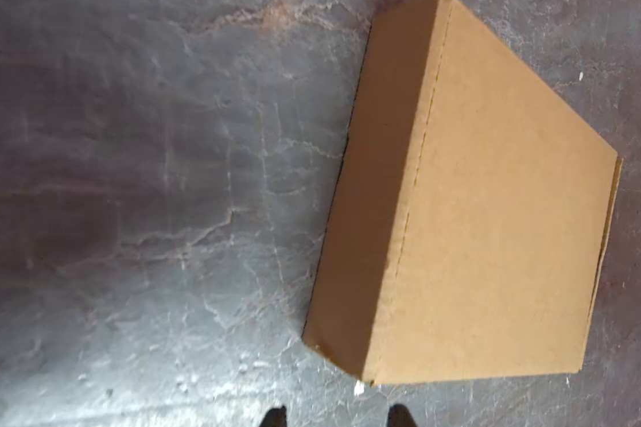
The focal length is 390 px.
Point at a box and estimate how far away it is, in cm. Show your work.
Pixel: (473, 206)
Edges: (435, 380), (508, 49)
Size in the image = √((508 − 435)² + (380 − 49)²) = 339 px
Real size ≈ 13.9 cm
Distance = focal length × real size ÷ size in the image = 390 × 13.9 ÷ 339 = 16.0 cm
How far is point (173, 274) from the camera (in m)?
0.134
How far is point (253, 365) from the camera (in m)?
0.156
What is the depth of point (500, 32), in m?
0.241
